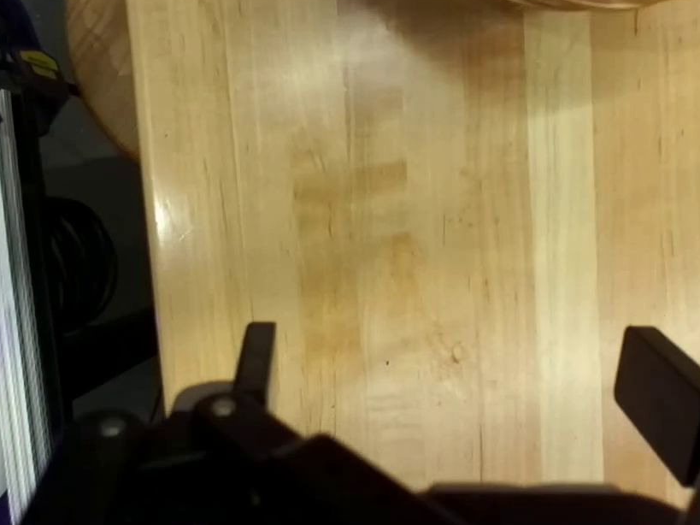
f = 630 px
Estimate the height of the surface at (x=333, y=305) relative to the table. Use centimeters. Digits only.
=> 0.0
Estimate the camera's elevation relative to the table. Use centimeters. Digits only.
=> 28.7
